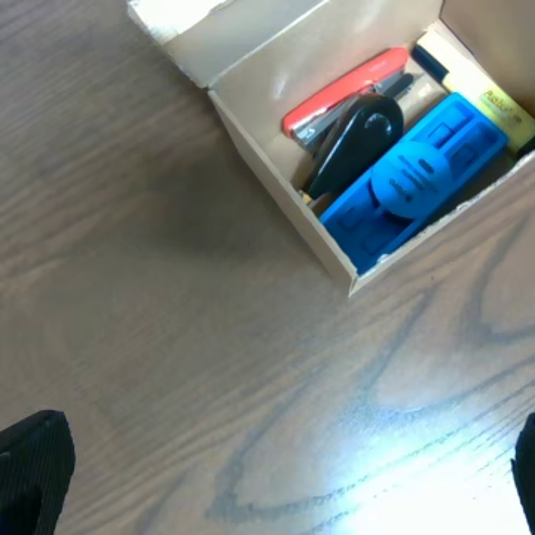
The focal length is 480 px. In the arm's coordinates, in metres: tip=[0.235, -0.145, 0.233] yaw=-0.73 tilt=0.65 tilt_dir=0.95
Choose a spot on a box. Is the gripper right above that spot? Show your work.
Box: at (260, 51)
Where the gripper would land: (315, 383)
Offset right in the image ≈ -0.028 m
Offset up in the image ≈ 0.183 m
Image right, in the arm's axes = (cos(yaw), sin(yaw)) = (cos(-0.73), sin(-0.73)) = (0.745, -0.667)
Image up, in the arm's axes = (-sin(yaw), cos(yaw)) = (0.667, 0.745)
Move = offset right × image right + offset up × image up = -0.028 × (0.745, -0.667) + 0.183 × (0.667, 0.745) = (0.101, 0.155) m
Target = tip + move = (0.235, -0.145) + (0.101, 0.155) = (0.336, 0.010) m
Distance to move = √(0.101² + 0.155²) = 0.185 m
Lined up (within 0.02 m)? 0.185 ≥ 0.02, so no
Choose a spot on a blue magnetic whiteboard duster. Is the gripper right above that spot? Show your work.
Blue magnetic whiteboard duster: at (452, 143)
Where the gripper would land: (315, 383)
Offset right in the image ≈ 0.094 m
Offset up in the image ≈ 0.162 m
Image right, in the arm's axes = (cos(yaw), sin(yaw)) = (cos(-0.73), sin(-0.73)) = (0.745, -0.667)
Image up, in the arm's axes = (-sin(yaw), cos(yaw)) = (0.667, 0.745)
Move = offset right × image right + offset up × image up = 0.094 × (0.745, -0.667) + 0.162 × (0.667, 0.745) = (0.178, 0.058) m
Target = tip + move = (0.235, -0.145) + (0.178, 0.058) = (0.413, -0.087) m
Distance to move = √(0.178² + 0.058²) = 0.187 m
Lined up (within 0.02 m)? 0.187 ≥ 0.02, so no
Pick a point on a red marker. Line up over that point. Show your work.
Red marker: at (372, 72)
Where the gripper would land: (315, 383)
Offset right in the image ≈ 0.040 m
Offset up in the image ≈ 0.217 m
Image right, in the arm's axes = (cos(yaw), sin(yaw)) = (cos(-0.73), sin(-0.73)) = (0.745, -0.667)
Image up, in the arm's axes = (-sin(yaw), cos(yaw)) = (0.667, 0.745)
Move = offset right × image right + offset up × image up = 0.040 × (0.745, -0.667) + 0.217 × (0.667, 0.745) = (0.175, 0.135) m
Target = tip + move = (0.235, -0.145) + (0.175, 0.135) = (0.410, -0.010) m
Distance to move = √(0.175² + 0.135²) = 0.221 m
Lined up before the move (within 0.02 m)? 0.221 ≥ 0.02, so no
